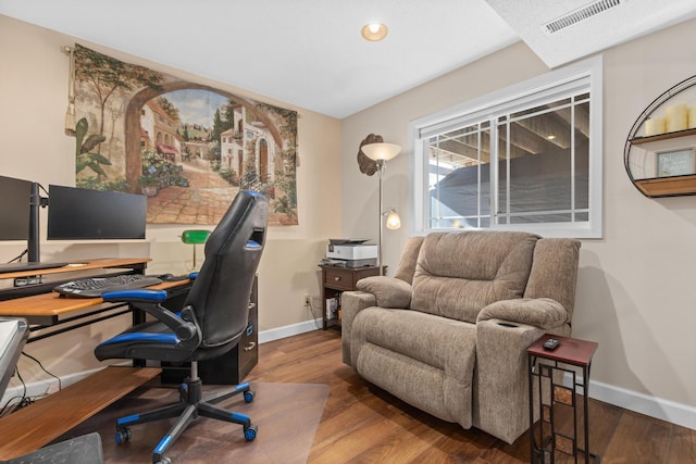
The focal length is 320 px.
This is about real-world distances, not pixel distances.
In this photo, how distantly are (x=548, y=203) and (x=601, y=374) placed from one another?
116 cm

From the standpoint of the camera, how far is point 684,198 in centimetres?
176

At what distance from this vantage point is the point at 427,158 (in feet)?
10.4

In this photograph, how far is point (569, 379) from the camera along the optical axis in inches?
81.7

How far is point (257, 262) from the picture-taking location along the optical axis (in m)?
1.70

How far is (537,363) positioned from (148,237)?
2.76 m

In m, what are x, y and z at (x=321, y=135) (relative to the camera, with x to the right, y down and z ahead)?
(-0.31, -1.11, 3.71)

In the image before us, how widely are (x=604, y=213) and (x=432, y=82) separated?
176cm

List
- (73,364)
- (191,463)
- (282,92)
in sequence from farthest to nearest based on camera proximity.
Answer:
(282,92) → (73,364) → (191,463)

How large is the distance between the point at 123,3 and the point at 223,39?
59cm

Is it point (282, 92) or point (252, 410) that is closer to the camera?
point (252, 410)

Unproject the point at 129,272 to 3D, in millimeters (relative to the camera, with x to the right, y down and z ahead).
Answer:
(-1508, 278, 2234)

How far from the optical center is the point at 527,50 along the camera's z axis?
2.33 m

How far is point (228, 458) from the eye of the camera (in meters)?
1.53

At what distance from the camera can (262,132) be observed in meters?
3.21

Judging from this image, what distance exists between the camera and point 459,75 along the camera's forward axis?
274 centimetres

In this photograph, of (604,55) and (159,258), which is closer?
(604,55)

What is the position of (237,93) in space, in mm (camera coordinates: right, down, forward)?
(-1044, -1306, 3055)

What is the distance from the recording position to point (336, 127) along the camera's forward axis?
151 inches

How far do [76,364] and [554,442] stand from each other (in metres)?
2.88

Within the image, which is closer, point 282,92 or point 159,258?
point 159,258

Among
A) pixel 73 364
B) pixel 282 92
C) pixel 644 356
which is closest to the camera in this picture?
pixel 644 356

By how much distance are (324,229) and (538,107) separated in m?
2.32
